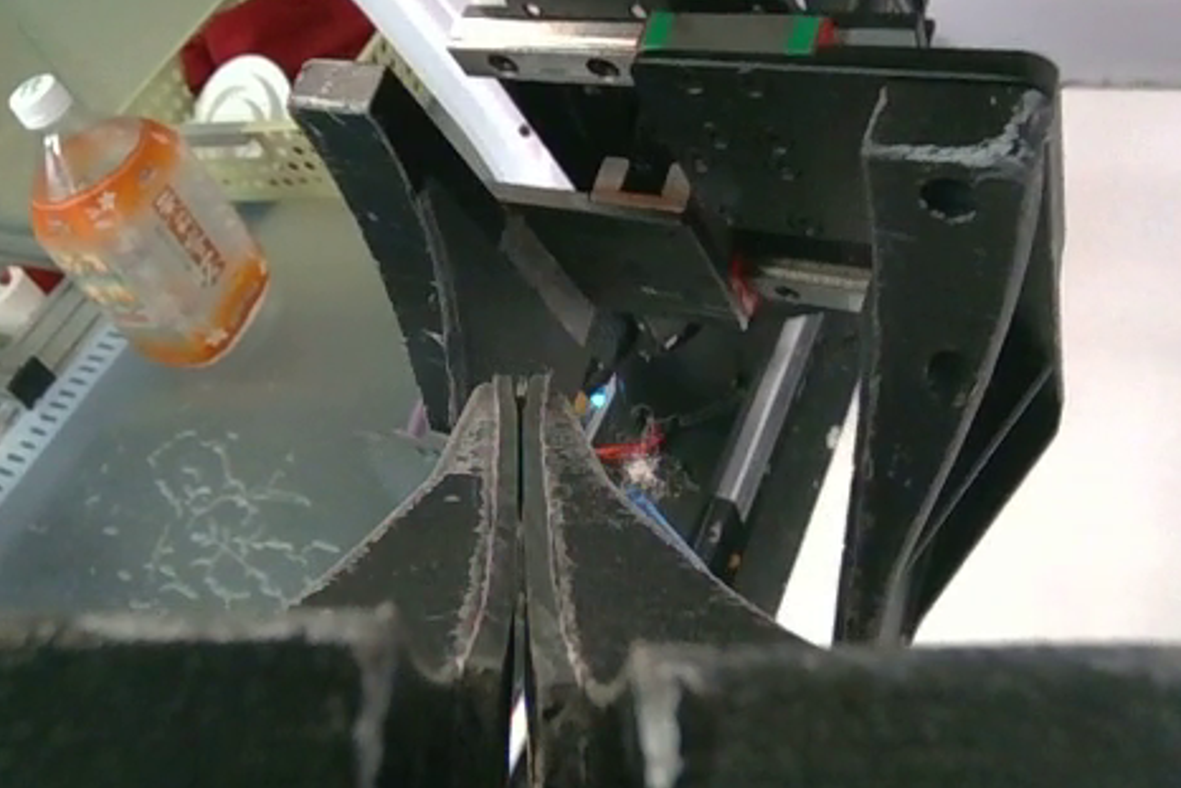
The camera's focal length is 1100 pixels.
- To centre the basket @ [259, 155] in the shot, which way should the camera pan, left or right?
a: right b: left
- b
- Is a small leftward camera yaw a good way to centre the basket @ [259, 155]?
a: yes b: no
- a
